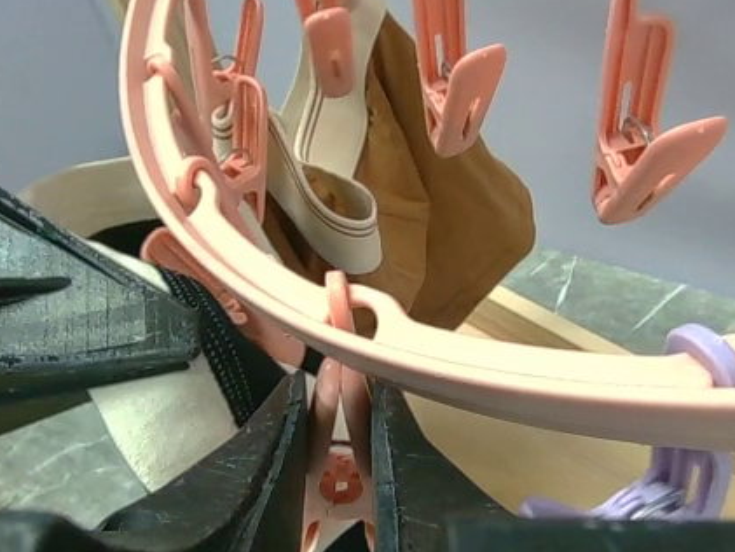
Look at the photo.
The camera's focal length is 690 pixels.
How far does the camera sit from the pink clip peg near (337, 481), in mm? Number only.
=> 138
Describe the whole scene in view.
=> Dark gripper fingers are closed around a pink clip attached to a curved pink plastic hanger. More pink clips and a purple one hang from the hanger, with brown and cream fabric behind them. The background includes a plain grey-blue surface and a green-grey marbled surface.
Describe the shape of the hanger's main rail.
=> It is a curved, arc-shaped band.
What's the depth to point (666, 215), in mm? Number only.
=> 547
From the camera, how far is the point near (213, 332), in mm? Number only.
=> 161
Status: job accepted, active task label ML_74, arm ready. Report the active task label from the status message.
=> ML_74
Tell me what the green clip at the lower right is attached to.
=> The clip at the lower right is purple, not green, and it hangs from the curved plastic rail.
What's the camera's distance to the brown-and-cream garment near (437, 191), in mm? Number only.
=> 264
